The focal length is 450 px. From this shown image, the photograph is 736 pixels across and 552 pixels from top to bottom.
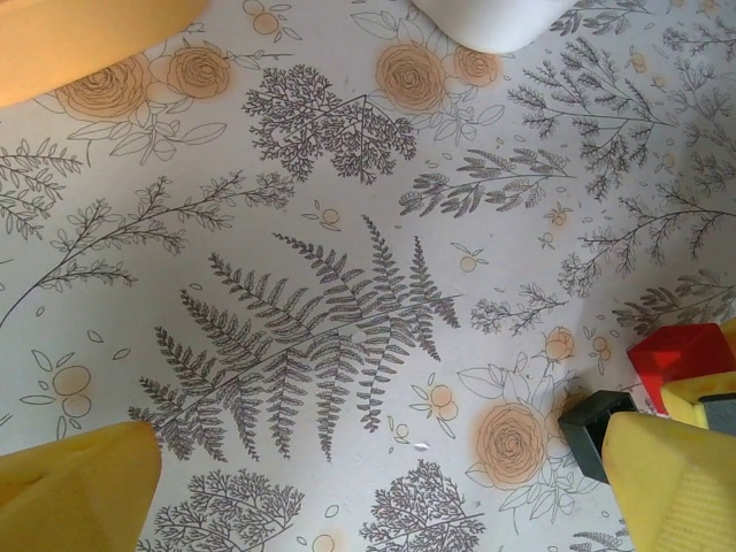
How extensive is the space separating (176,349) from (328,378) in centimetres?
6.5

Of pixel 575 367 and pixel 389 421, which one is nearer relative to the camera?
pixel 389 421

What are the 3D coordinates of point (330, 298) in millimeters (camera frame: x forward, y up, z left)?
(206, -10, 19)

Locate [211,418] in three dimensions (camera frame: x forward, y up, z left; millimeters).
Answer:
(184, -58, 66)

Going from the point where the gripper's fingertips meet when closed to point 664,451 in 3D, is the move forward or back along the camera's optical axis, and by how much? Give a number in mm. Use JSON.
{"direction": "back", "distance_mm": 19}

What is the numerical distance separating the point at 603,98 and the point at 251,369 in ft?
0.845

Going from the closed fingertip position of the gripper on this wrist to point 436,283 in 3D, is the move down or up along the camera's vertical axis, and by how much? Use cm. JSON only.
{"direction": "up", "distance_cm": 3.1}

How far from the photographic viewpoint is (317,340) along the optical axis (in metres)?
0.201

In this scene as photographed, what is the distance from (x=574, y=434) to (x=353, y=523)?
111 millimetres

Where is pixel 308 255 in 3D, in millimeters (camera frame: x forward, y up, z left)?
(207, 10, 29)

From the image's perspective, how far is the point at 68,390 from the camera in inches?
6.77

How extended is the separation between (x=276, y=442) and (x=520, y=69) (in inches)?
9.41

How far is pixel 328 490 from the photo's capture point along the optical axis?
19.2 centimetres

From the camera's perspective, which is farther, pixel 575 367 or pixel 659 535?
pixel 575 367

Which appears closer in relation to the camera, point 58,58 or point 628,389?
point 58,58

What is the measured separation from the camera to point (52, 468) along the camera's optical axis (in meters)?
0.072

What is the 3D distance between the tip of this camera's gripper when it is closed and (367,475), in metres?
0.116

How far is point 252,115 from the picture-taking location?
21.0 cm

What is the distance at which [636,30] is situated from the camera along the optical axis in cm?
29.0

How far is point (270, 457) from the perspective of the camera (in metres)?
0.188

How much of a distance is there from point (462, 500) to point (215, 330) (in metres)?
0.137

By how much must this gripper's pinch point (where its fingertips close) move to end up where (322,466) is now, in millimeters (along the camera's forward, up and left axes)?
(99, -48, 23)

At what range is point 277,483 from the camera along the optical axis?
0.612 ft

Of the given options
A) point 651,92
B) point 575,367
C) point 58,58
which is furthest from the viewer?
point 651,92

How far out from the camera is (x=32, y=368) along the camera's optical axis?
170mm

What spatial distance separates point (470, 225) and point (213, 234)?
0.126m

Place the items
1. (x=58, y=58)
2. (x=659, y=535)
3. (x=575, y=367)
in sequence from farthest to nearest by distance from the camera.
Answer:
(x=575, y=367), (x=58, y=58), (x=659, y=535)
